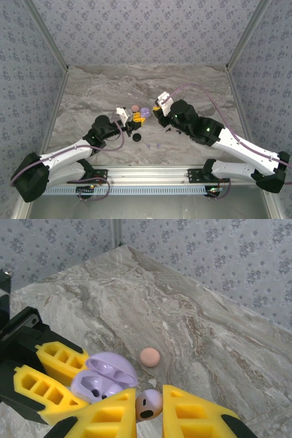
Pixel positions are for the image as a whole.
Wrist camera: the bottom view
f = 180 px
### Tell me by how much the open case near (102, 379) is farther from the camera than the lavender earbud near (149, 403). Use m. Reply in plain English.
It's 0.066 m deeper.

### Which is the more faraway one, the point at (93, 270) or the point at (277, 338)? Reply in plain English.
My answer is the point at (93, 270).

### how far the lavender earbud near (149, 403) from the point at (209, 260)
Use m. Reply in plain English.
About 0.636 m apart.

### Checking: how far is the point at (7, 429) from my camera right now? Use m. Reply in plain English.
Roughly 0.331 m.

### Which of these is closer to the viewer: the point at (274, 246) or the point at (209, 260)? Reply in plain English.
The point at (274, 246).

